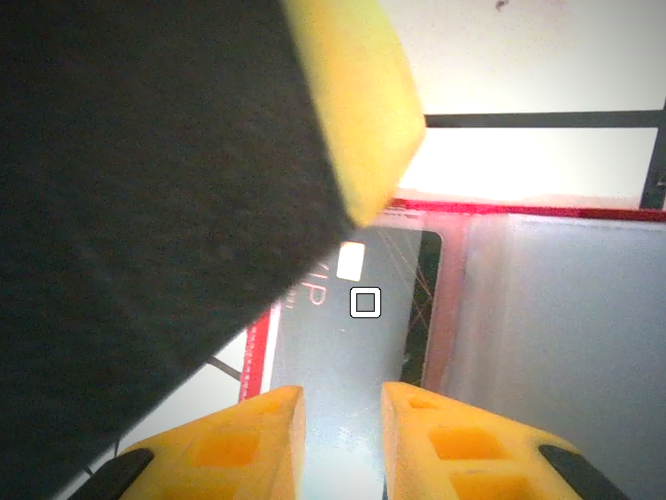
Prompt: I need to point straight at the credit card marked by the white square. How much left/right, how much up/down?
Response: right: 0.8 cm; up: 0.5 cm

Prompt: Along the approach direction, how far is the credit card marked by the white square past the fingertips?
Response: 3.5 cm

